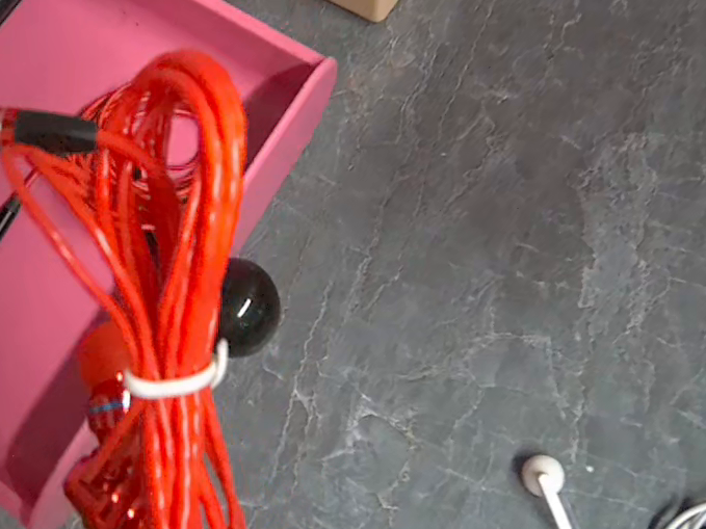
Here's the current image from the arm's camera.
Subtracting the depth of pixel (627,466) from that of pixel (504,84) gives 7.1 cm.
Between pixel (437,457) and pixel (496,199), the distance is 13.0 cm.
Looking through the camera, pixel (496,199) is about 39.5 cm away.
